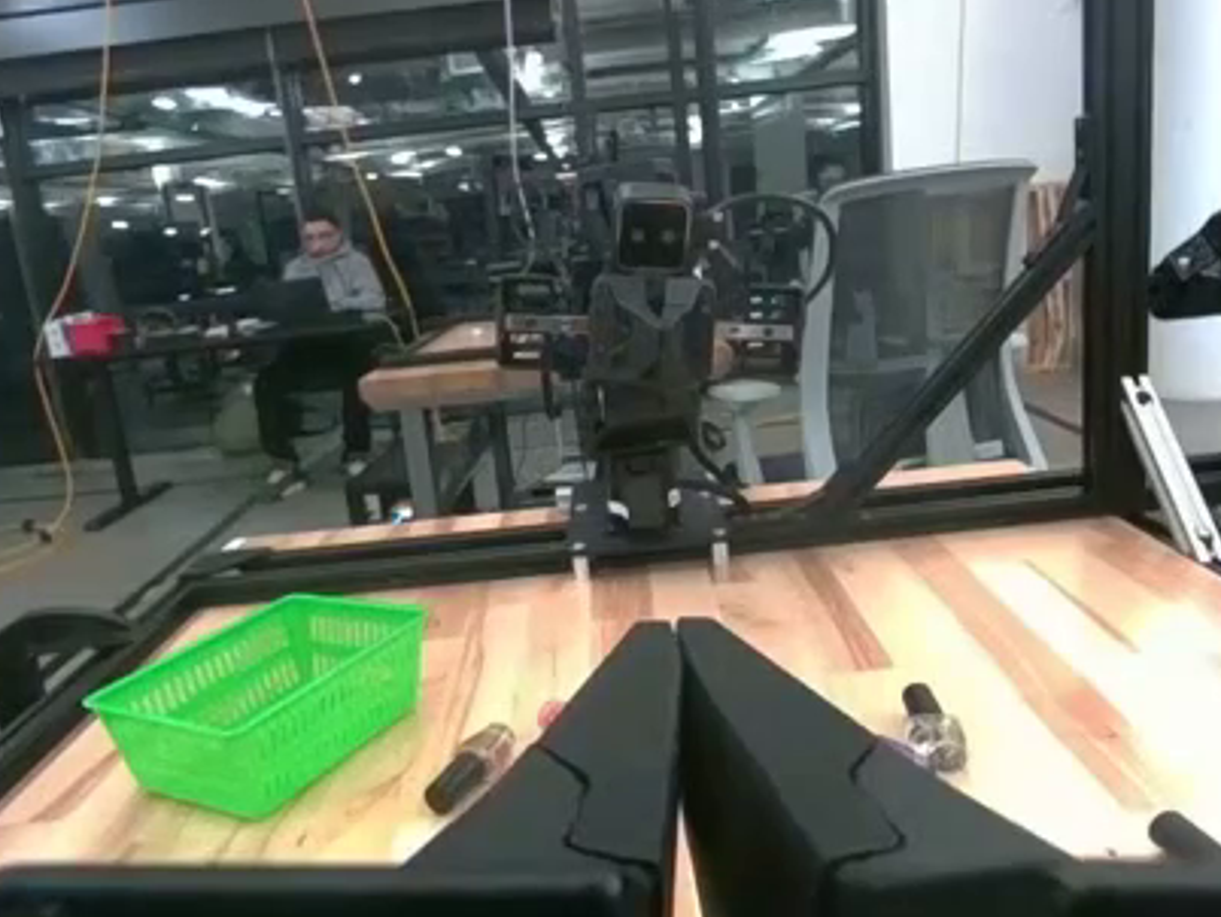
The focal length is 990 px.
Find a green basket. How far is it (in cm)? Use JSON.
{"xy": [320, 699], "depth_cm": 49.6}
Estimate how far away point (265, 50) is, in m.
4.206
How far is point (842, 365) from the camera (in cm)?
183.5
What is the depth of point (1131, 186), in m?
0.693
